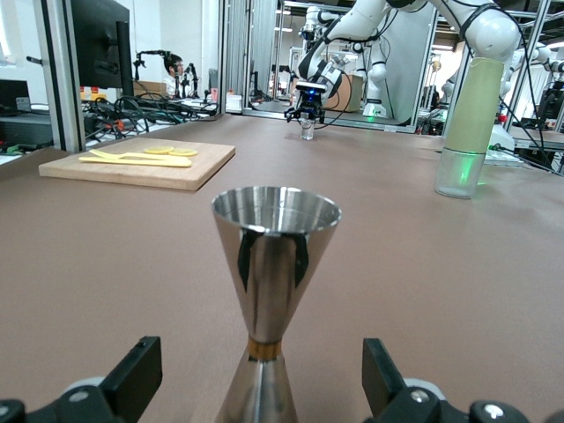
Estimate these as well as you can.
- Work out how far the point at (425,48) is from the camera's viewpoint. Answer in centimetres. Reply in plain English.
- That's 226.9 centimeters.
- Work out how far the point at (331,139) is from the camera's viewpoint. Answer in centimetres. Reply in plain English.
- That's 122.9 centimeters.
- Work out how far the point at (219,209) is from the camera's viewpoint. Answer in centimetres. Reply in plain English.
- That's 12.5 centimeters.
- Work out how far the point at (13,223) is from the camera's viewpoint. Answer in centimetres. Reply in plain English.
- That's 35.5 centimeters.
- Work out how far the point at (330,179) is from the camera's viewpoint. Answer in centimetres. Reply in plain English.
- That's 67.1 centimeters.
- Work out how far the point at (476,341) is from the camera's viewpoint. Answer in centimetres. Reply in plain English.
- That's 24.5 centimeters.
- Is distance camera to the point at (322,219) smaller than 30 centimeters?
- Yes.
